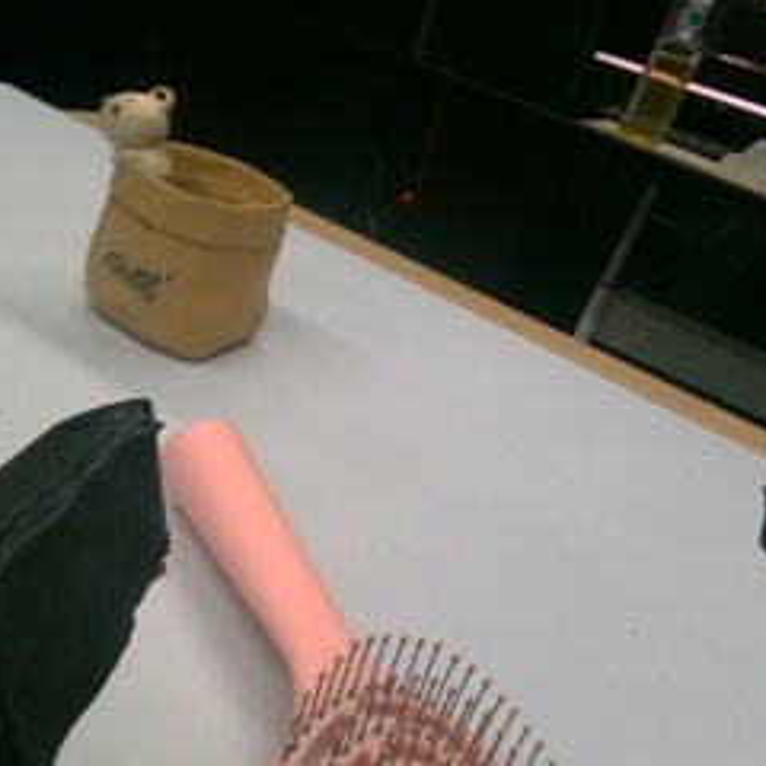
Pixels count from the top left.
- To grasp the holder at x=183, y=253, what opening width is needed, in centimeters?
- 7.7 cm
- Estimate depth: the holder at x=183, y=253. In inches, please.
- 11.4 in
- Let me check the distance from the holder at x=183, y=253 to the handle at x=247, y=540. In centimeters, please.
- 14.3 cm
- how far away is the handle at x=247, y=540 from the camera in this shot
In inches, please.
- 7.9 in
